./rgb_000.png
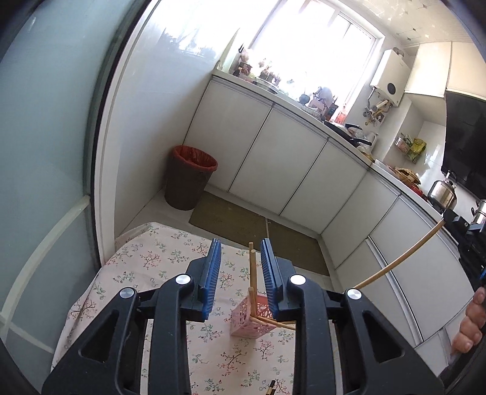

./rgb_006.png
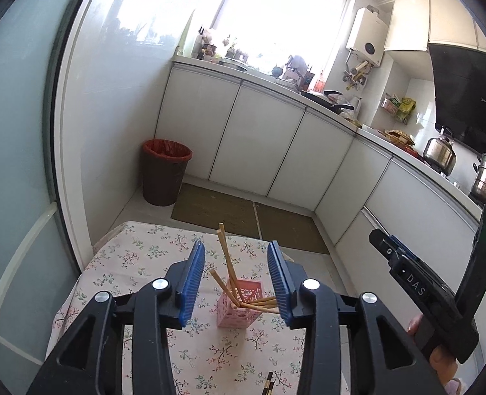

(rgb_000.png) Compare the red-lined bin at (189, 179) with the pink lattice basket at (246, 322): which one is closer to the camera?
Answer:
the pink lattice basket
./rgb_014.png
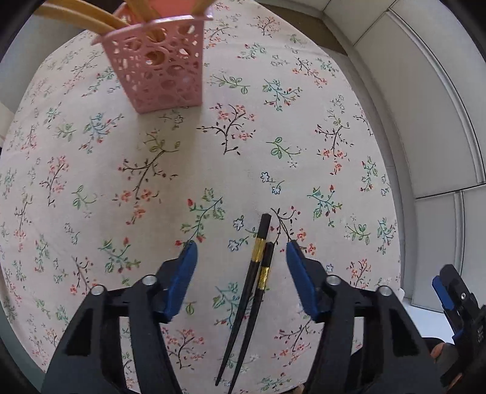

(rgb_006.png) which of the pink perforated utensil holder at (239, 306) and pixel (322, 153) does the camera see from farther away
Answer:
pixel (322, 153)
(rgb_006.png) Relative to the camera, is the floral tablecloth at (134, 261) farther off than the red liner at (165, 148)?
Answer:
no
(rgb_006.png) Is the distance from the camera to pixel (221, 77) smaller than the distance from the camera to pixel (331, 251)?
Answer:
yes
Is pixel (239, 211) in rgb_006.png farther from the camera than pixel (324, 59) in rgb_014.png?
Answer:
yes
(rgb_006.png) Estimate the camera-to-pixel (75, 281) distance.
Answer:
30.7 centimeters
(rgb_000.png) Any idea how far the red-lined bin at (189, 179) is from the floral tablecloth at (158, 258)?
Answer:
55.8 centimeters
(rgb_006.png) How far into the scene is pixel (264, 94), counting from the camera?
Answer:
99.6 centimeters
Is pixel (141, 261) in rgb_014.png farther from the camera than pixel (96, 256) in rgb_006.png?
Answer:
no
